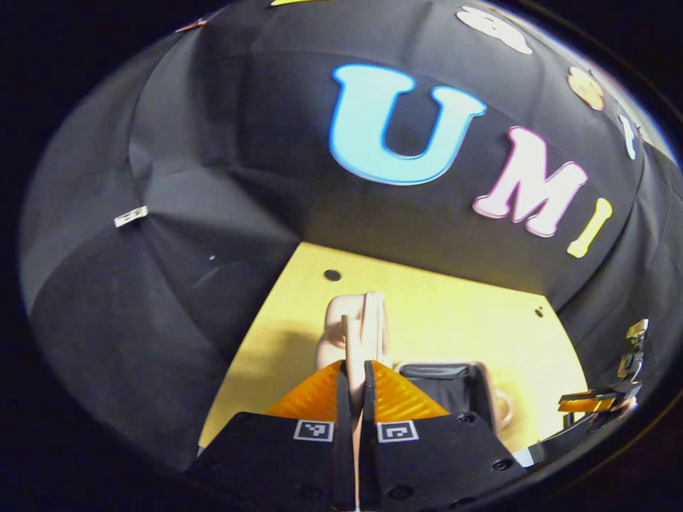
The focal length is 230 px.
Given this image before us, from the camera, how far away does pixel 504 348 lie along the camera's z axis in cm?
54.8

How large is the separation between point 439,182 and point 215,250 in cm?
66.7

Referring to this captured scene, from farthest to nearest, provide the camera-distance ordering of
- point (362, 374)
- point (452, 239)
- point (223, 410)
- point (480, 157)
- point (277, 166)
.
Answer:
1. point (452, 239)
2. point (277, 166)
3. point (480, 157)
4. point (223, 410)
5. point (362, 374)

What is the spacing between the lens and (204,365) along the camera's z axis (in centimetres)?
50.5

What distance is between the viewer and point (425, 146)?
0.457 m

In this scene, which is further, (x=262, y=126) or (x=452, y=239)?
(x=452, y=239)

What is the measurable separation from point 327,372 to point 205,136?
686 mm

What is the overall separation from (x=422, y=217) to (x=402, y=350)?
41.7cm

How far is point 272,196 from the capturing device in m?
0.638

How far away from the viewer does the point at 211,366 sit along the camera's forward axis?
0.513 m

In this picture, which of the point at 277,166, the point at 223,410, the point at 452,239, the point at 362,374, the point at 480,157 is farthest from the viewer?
the point at 452,239

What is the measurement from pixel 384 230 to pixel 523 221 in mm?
453

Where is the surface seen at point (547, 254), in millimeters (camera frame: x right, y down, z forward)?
(762, -11, 600)

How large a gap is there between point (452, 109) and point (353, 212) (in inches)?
16.45

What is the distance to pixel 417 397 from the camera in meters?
0.084

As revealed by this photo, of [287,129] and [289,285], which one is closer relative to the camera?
[287,129]

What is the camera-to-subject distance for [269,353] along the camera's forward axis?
0.471 metres

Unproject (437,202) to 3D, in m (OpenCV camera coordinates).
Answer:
(0.255, -0.167, 0.570)

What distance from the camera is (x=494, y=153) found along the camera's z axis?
1.417 feet

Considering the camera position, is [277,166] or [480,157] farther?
[277,166]

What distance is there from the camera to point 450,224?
61.3 cm

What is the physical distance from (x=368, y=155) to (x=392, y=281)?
0.463 meters

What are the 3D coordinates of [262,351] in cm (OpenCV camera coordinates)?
(-18.8, 24.9, 47.2)
